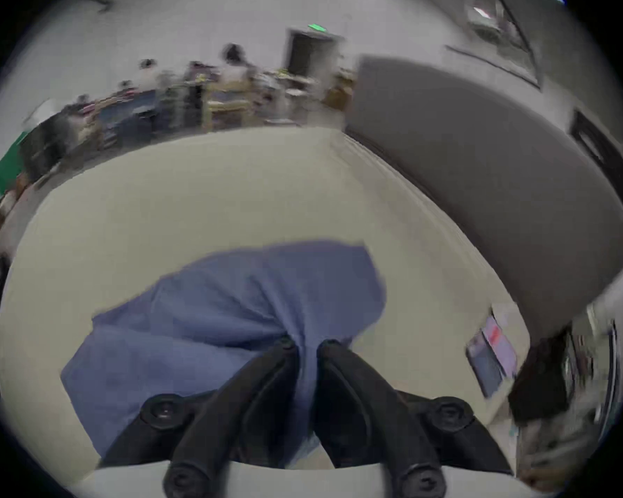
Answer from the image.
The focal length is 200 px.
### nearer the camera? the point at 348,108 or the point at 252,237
the point at 252,237

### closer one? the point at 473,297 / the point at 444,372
the point at 444,372

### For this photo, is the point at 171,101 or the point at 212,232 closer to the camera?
the point at 212,232

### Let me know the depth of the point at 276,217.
approx. 47.0 centimeters

